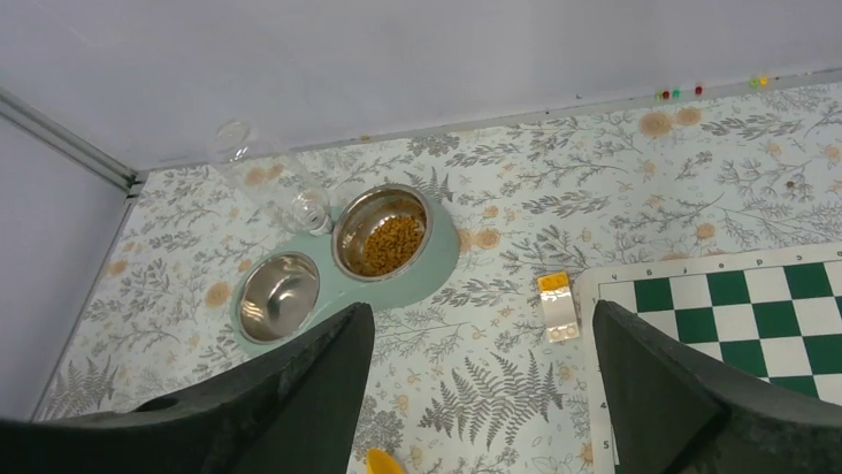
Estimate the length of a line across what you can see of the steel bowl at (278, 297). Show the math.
Physical size ≈ 11.6 cm
Opposite edges: (264, 342), (294, 251)
Apparent size = √((294 - 264)² + (342 - 251)²) = 96 px
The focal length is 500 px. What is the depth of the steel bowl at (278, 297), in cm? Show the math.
Depth = focal length · physical size / apparent size = 500 · 11.6 / 96 = 60.4 cm
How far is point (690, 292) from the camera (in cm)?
52.1
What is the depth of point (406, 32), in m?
0.600
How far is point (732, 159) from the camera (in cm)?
57.8
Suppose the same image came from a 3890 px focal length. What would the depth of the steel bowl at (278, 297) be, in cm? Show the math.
Depth = focal length · physical size / apparent size = 3890 · 11.6 / 96 = 470.0 cm
